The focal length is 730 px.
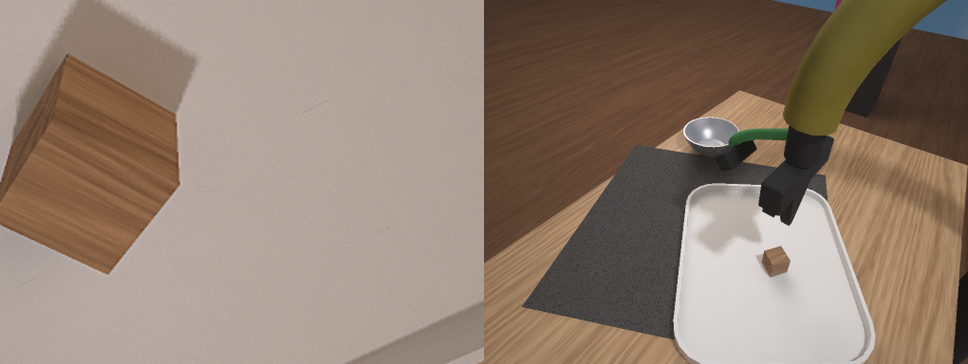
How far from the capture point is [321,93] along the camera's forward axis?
16.6 cm

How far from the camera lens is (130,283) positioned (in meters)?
0.193

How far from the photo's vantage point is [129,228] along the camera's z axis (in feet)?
0.483

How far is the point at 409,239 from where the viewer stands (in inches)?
7.62

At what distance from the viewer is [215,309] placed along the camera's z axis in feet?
0.662

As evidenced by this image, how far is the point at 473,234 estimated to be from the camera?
0.639 feet

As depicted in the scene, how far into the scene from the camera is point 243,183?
0.584ft
